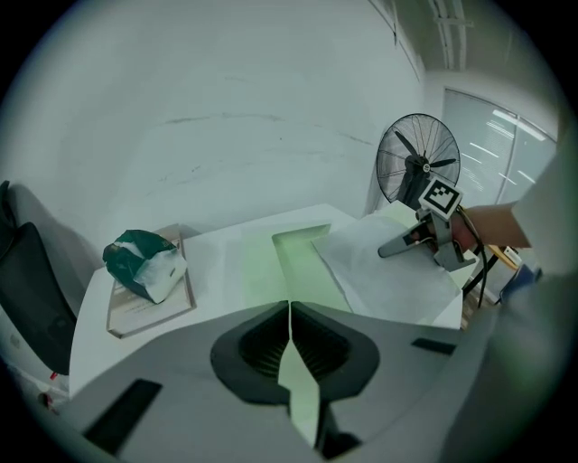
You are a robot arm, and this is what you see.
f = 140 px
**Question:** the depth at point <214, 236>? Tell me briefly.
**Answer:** In this image, the depth of point <214, 236> is roughly 36 centimeters.

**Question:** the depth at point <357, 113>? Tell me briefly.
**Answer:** In this image, the depth of point <357, 113> is roughly 51 centimeters.

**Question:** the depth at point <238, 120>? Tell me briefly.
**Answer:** In this image, the depth of point <238, 120> is roughly 31 centimeters.

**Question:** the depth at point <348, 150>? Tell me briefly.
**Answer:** In this image, the depth of point <348, 150> is roughly 61 centimeters.

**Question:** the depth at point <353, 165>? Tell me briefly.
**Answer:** In this image, the depth of point <353, 165> is roughly 70 centimeters.

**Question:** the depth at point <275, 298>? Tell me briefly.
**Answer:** In this image, the depth of point <275, 298> is roughly 17 centimeters.

